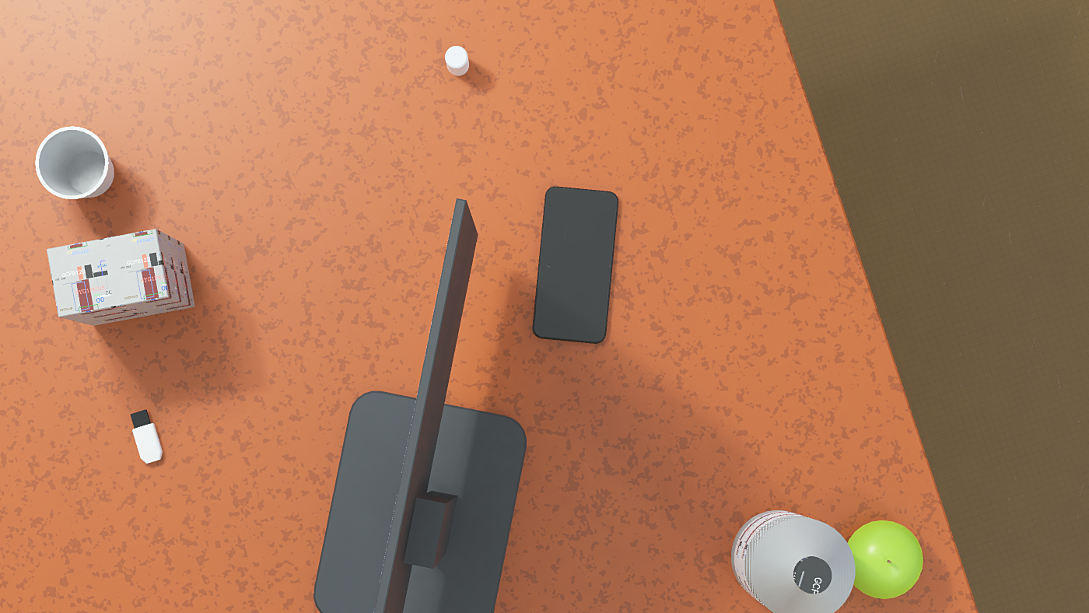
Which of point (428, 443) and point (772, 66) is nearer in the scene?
point (428, 443)

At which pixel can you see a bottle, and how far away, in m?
[793, 563], 2.030 m

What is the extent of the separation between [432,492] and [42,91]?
535 millimetres

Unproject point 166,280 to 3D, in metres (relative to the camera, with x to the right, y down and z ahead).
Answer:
(-0.334, -0.023, 2.166)

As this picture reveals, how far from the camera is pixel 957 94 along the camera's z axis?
3.23 meters

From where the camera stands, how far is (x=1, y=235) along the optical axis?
7.645 ft

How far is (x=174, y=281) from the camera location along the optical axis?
2219 mm

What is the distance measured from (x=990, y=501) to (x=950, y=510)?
0.178 ft

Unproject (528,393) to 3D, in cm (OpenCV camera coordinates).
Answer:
(-1.5, 8.2, 232.2)

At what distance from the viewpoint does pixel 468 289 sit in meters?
2.33

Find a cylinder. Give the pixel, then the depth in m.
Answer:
[456, 61], 2.287 m

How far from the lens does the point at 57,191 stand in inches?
88.68

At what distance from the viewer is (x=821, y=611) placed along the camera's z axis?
2064 millimetres

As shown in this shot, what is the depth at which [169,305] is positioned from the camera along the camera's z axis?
225.3 cm

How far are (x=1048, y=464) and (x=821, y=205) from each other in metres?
1.00

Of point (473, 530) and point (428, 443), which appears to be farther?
point (473, 530)

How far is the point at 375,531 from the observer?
230.5 centimetres

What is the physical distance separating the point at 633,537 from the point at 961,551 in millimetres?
1000
